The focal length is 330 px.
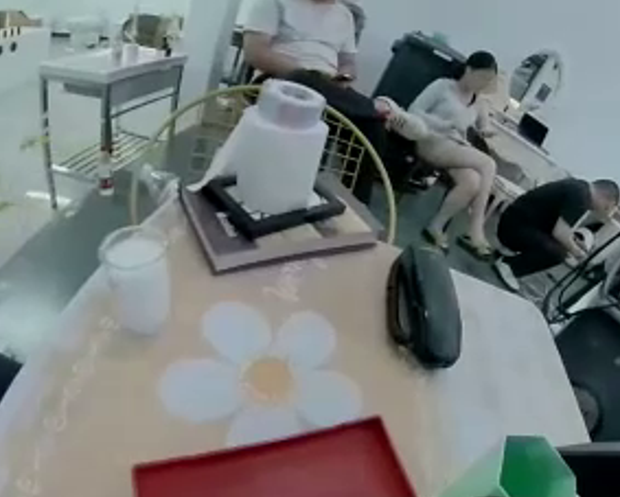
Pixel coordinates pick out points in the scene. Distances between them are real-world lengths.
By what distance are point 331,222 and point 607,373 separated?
0.742 meters

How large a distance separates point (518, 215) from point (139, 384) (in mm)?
2298

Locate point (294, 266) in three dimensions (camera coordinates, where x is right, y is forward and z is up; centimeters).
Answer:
(-1.9, 42.0, -2.1)

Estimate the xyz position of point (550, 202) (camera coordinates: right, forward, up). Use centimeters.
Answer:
(151.0, 182.0, 38.9)

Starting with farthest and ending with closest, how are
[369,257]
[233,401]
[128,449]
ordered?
[369,257] → [233,401] → [128,449]

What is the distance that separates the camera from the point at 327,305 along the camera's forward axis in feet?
1.241

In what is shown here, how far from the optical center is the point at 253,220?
39.7 centimetres

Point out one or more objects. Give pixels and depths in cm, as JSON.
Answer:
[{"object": "tray", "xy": [270, 489], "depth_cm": 20.3}, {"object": "cup", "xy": [520, 476], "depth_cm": 14.7}]

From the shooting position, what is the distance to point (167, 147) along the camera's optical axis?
2.110 metres

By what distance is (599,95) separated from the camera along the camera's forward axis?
242.4 centimetres

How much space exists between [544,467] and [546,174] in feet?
10.848

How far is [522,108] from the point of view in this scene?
2.719 metres

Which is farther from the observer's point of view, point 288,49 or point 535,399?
point 288,49

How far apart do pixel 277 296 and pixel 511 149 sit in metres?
3.044

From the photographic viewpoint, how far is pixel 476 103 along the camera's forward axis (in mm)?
1982

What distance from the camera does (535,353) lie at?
1.283ft

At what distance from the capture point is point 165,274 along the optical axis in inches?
11.33

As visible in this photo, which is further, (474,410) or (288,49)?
(288,49)
